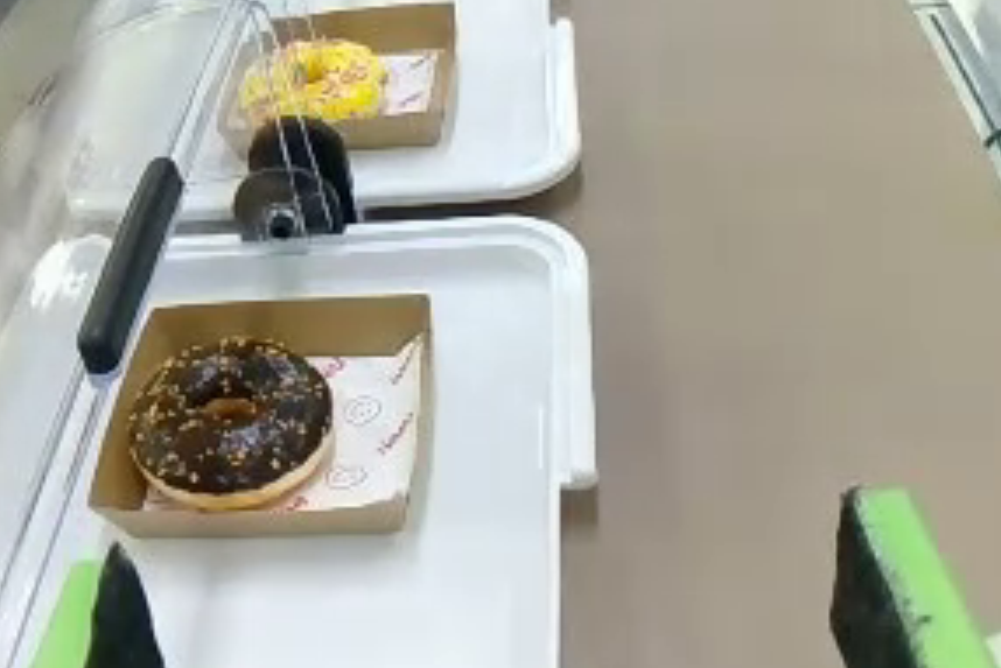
<question>How wide do my fingers need to spread to hold the chocolate donut at (232, 421)? Give it in millimetres.</question>
<answer>Looks like 91mm.</answer>
<question>Between the yellow donut at (320, 75) and the chocolate donut at (232, 421), which is nearer the lens?</question>
<answer>The chocolate donut is nearer the lens.</answer>
